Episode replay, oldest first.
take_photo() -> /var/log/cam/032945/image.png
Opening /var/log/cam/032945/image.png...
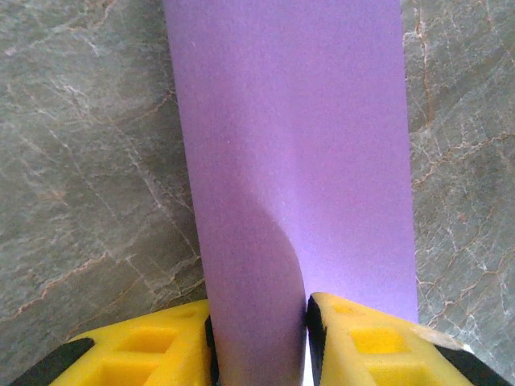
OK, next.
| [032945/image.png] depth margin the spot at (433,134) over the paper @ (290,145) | 2.7 centimeters |
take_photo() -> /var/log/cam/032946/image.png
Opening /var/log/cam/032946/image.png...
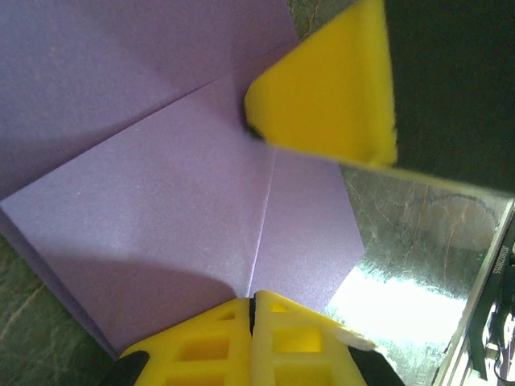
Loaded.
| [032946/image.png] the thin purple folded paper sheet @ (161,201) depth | 7.3 centimeters |
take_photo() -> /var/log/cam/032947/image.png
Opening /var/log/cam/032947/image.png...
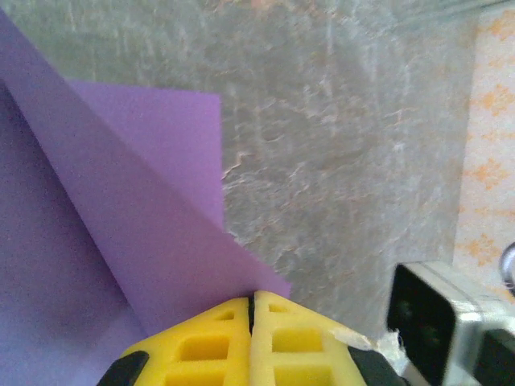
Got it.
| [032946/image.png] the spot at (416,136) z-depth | 6.3 centimeters |
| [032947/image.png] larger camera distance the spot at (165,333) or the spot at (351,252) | the spot at (351,252) |
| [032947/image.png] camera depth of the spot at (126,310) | 10.6 centimeters |
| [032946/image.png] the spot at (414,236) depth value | 17.8 centimeters |
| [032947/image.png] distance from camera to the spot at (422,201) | 37.3 centimeters |
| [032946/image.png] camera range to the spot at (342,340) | 6.4 centimeters |
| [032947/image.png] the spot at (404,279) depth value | 14.9 centimeters |
